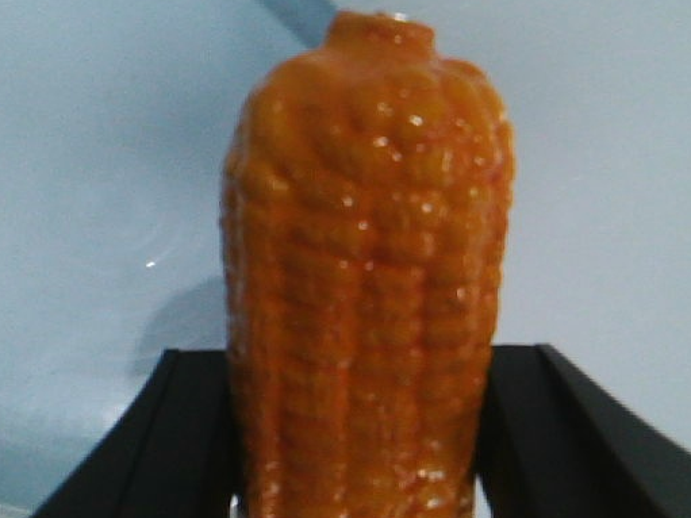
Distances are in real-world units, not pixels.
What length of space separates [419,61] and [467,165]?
0.054 ft

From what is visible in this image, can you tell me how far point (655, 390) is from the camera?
241mm

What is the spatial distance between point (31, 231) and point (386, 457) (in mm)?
151

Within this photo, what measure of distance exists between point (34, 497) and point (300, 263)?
0.174 m

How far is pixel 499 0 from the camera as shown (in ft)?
0.704

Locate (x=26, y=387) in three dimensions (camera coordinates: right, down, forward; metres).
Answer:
(-0.098, 0.039, 0.209)

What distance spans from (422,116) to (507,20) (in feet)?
0.495

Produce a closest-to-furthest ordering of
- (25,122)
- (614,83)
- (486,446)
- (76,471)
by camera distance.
(76,471)
(486,446)
(25,122)
(614,83)

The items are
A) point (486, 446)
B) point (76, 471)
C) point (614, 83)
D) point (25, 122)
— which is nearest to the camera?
point (76, 471)

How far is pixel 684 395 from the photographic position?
243mm

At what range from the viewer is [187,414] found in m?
0.095

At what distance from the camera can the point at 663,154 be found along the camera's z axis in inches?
9.05

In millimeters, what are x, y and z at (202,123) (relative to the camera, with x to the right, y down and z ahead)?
(-45, -42, 205)

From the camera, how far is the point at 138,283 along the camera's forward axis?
0.209 m

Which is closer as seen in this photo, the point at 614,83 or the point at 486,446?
the point at 486,446

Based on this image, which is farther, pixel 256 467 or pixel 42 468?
pixel 42 468

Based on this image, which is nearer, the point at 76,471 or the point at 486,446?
the point at 76,471

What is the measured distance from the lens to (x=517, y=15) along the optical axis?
0.709 ft

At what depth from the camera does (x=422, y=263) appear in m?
0.088

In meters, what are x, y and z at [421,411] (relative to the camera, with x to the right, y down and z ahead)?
(0.011, 0.022, 0.096)

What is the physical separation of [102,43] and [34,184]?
0.047m

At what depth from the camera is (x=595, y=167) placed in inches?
8.93
